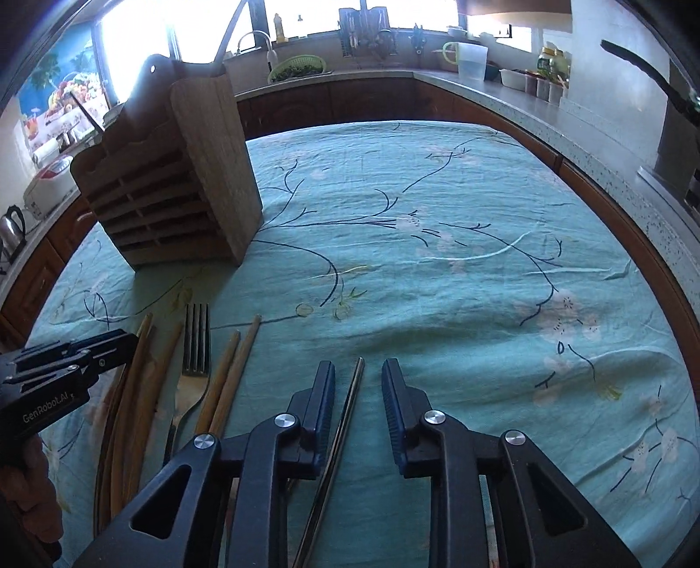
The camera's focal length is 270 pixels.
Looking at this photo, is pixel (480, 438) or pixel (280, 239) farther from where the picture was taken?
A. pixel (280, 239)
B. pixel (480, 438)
A. pixel (280, 239)
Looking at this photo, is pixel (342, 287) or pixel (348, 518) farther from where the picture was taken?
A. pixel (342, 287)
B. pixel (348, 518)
A. pixel (342, 287)
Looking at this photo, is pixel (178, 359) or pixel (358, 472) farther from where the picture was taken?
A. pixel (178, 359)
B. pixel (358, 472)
A. pixel (178, 359)
